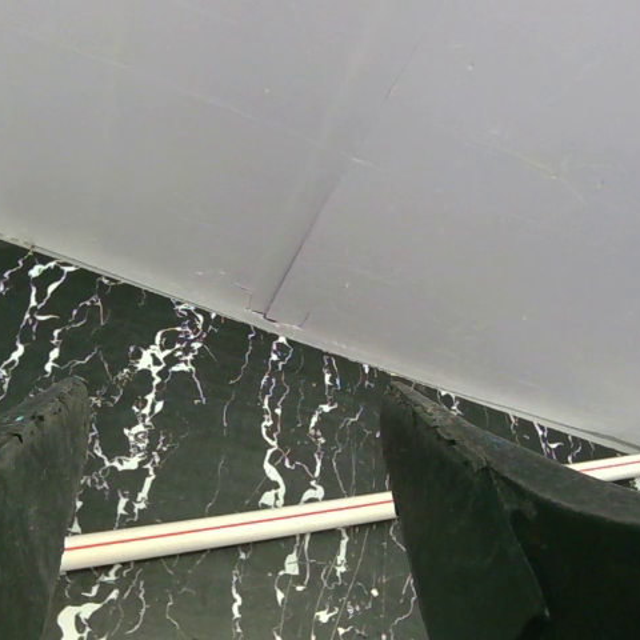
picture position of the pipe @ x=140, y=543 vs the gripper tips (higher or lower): lower
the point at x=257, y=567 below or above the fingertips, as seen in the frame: below
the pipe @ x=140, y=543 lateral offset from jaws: 3.1 inches to the left
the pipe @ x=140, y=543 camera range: 17.9 inches
